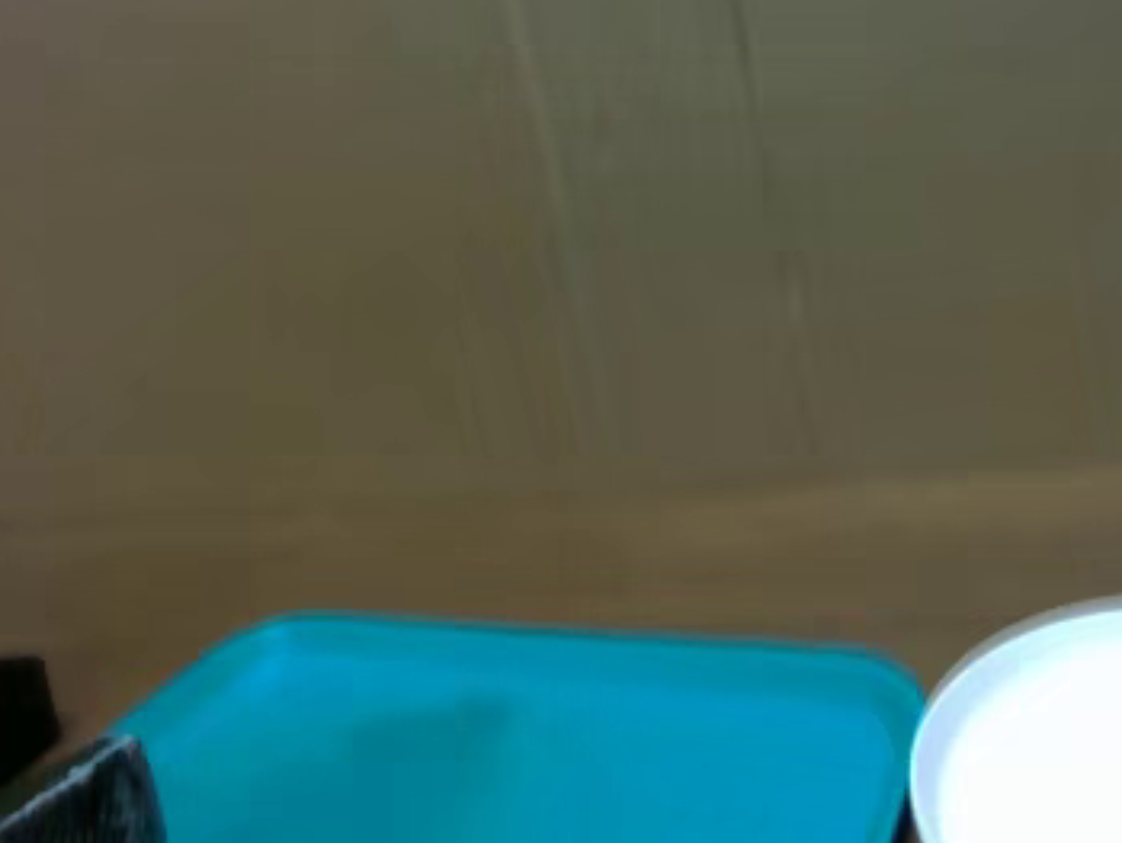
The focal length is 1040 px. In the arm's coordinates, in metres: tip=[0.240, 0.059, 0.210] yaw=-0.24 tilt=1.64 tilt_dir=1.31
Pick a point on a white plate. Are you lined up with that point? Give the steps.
White plate: pixel (1120, 674)
Where the gripper would land if lowered straight down: below the picture
Gap right in the picture ≈ 0.134 m
Gap up in the picture ≈ 0.254 m
Picture right, in the arm's axes = (cos(yaw), sin(yaw)) = (cos(-0.24), sin(-0.24)) = (0.971, -0.238)
Picture up, in the arm's axes = (-sin(yaw), cos(yaw)) = (0.238, 0.971)
Move = gap right × picture right + gap up × picture up = 0.134 × (0.971, -0.238) + 0.254 × (0.238, 0.971) = (0.191, 0.215) m
Target = tip + move = (0.240, 0.059) + (0.191, 0.215) = (0.431, 0.274) m
Distance to move = √(0.191² + 0.215²) = 0.288 m
Lined up (within 0.02 m)? 0.288 ≥ 0.02, so no
